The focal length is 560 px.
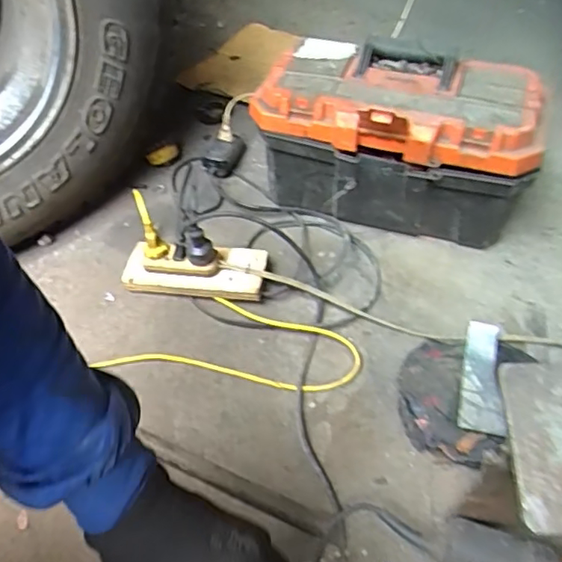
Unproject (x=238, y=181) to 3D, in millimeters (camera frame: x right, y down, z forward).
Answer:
(-75, -174, 979)

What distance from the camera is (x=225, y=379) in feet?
2.411

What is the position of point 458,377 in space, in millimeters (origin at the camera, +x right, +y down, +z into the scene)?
(221, 121, 700)

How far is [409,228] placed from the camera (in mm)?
843

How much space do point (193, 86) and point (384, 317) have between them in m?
0.666

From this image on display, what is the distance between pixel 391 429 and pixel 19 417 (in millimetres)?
459

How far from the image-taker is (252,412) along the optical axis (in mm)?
702

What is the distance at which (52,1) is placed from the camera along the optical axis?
2.300ft

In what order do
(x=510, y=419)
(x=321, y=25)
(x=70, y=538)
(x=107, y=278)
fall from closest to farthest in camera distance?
(x=510, y=419)
(x=70, y=538)
(x=107, y=278)
(x=321, y=25)

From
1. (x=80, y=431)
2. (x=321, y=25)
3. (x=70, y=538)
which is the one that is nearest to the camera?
(x=80, y=431)

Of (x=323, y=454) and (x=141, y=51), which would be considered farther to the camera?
(x=141, y=51)

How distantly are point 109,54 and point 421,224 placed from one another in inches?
19.50

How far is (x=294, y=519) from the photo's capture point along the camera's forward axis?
60.0 centimetres

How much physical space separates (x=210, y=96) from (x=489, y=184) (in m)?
0.637

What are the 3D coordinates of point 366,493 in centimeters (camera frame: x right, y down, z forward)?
(9.6, 24.0, 63.3)

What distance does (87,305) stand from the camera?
32.45 inches

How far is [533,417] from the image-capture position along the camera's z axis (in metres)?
0.409

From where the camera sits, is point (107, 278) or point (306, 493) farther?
point (107, 278)

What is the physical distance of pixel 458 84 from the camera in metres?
0.767

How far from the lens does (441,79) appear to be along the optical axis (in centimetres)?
78.1

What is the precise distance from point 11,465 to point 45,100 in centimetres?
56.0

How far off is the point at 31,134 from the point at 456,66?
602 mm

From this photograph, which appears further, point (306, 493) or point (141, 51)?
point (141, 51)
